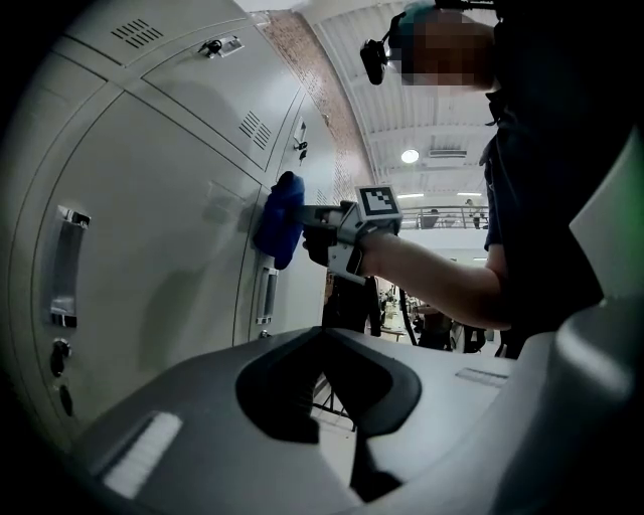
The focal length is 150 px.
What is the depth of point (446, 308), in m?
0.191
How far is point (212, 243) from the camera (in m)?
0.181
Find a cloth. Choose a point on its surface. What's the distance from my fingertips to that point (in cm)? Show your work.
Where the fingertips would meet: at (332, 326), depth ≈ 11.0 cm
Cloth: at (279, 220), depth ≈ 24.5 cm
Forward = object depth − fingertip depth = 24.5 − 11.0 = 13.5 cm
Right of the fingertips ≈ -8.0 cm
Down from the fingertips ≈ -11.3 cm
Distance = √(forward² + right² + down²) = √(13.5² + (-8.0)² + (-11.3)²) = 19.3 cm
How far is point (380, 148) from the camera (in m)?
3.930
